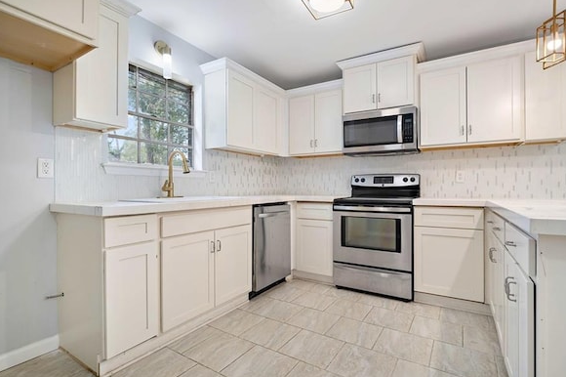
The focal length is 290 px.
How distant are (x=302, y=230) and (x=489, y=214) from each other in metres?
1.75

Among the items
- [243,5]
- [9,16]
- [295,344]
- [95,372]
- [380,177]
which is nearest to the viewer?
[9,16]

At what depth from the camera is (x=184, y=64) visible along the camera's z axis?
280 centimetres

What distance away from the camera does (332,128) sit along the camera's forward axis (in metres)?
3.42

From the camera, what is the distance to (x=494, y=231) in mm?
1936

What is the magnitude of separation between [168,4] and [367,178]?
2550 mm

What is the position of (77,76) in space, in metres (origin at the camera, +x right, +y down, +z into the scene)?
(-1.23, -0.67, 1.76)

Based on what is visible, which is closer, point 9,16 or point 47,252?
point 9,16

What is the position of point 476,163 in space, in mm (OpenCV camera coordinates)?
(1982, -255, 2871)

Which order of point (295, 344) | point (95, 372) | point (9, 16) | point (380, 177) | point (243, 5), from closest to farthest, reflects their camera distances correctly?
point (9, 16) < point (95, 372) < point (295, 344) < point (243, 5) < point (380, 177)

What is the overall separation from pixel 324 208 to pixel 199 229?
1.45 meters

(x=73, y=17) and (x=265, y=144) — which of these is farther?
(x=265, y=144)

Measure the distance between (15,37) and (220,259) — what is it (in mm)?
1782

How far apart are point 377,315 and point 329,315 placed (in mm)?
386

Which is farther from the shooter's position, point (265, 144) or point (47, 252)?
point (265, 144)

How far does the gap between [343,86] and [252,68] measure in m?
1.13

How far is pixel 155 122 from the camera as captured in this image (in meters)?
2.59

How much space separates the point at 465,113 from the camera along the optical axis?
2678 mm

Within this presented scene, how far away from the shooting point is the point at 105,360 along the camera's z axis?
1.57 metres

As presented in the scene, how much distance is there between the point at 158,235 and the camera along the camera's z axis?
5.99ft

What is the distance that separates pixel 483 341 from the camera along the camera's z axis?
189cm

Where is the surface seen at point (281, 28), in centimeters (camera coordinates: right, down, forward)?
(-1, -143, 257)

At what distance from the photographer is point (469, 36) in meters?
2.65
